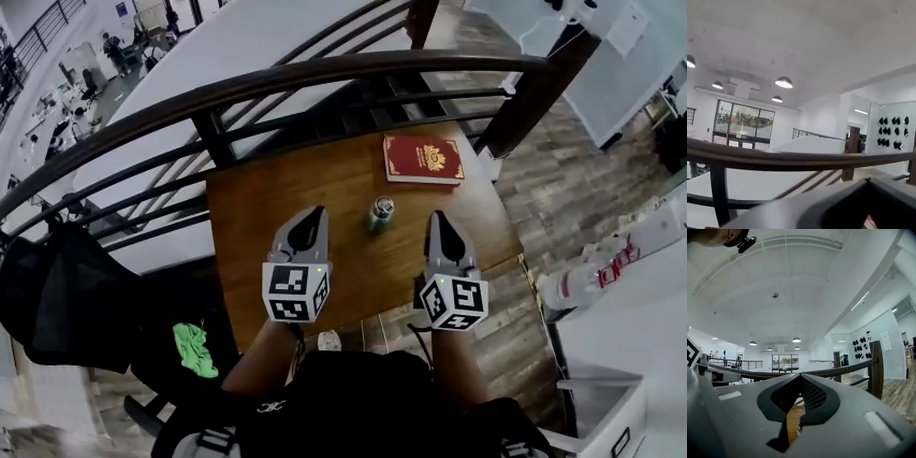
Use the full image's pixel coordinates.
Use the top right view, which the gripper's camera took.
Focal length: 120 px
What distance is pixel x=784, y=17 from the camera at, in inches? 103.5 in from the camera.
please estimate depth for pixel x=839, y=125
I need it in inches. The camera is 120.4 in from pixel x=839, y=125.
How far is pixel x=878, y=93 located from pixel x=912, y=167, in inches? Somewhere around 129.8 in.
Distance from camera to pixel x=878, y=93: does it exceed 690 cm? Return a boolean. False
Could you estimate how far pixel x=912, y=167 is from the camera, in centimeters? About 81.4 cm.
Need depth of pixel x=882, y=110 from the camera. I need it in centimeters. Roughly 359.8 cm.
